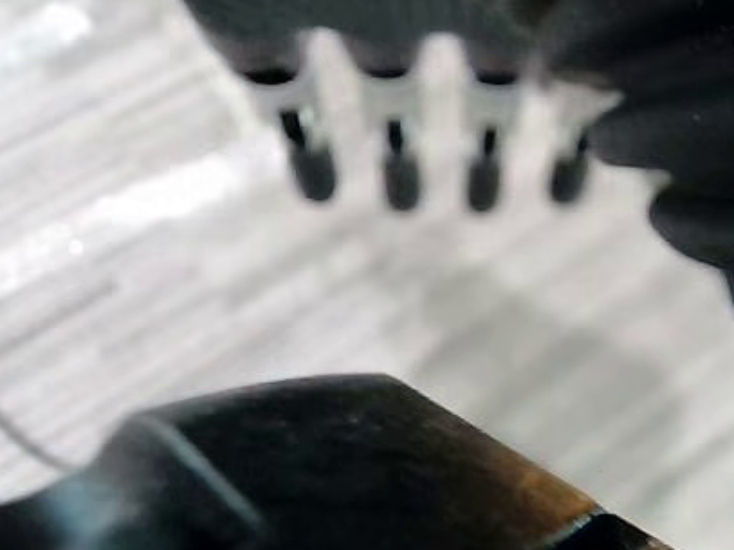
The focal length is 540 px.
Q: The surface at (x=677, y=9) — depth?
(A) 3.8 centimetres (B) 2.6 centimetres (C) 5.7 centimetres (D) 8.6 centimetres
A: (D)
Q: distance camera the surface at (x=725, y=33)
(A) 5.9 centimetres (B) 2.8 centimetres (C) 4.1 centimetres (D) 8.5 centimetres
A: (D)
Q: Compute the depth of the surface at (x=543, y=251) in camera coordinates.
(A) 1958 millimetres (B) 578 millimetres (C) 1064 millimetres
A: (B)
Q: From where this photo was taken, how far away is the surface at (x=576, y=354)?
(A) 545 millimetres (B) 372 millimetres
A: (A)
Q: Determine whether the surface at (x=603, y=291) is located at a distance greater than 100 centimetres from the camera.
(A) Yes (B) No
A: (B)
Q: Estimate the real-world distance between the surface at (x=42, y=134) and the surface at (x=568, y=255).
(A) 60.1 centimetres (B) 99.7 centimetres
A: (A)
